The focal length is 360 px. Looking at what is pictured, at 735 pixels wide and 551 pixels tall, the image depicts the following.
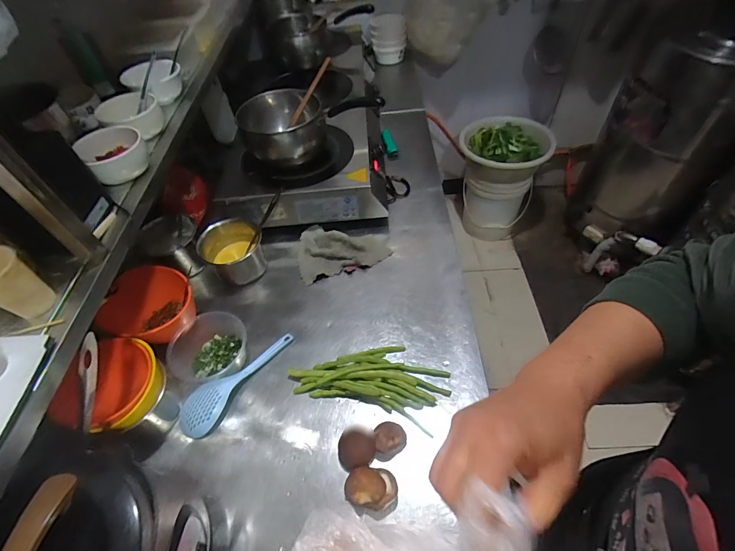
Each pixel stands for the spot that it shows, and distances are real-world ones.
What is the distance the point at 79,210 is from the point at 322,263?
0.46 metres

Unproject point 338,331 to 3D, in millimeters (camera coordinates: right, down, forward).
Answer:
(-57, 114, 733)

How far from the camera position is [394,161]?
1.08m

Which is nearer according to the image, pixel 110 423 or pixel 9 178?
pixel 9 178

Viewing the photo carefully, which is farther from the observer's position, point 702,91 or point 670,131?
point 670,131

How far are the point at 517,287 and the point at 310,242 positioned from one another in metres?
1.22

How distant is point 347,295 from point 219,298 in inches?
11.57

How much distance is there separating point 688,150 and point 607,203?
30.4 cm

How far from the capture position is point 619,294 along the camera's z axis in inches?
14.32

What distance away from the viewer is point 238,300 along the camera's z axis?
0.82m

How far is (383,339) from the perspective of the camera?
2.368ft

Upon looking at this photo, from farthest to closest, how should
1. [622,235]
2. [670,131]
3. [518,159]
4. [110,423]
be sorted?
[518,159]
[622,235]
[670,131]
[110,423]

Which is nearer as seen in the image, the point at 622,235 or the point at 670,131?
the point at 670,131

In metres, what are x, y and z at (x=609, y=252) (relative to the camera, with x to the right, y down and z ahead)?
(1.067, -0.100, 1.599)

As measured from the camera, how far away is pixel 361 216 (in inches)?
35.19

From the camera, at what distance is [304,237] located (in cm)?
90.6

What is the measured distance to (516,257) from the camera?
181.5 cm

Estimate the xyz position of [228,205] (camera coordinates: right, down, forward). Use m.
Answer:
(-0.314, -0.158, 0.837)

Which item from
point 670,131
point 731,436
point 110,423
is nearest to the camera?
point 731,436

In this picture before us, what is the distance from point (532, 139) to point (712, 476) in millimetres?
1726

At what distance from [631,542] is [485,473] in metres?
0.15

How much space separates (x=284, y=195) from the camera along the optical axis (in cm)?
81.6

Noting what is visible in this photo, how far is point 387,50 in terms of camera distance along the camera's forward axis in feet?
4.65
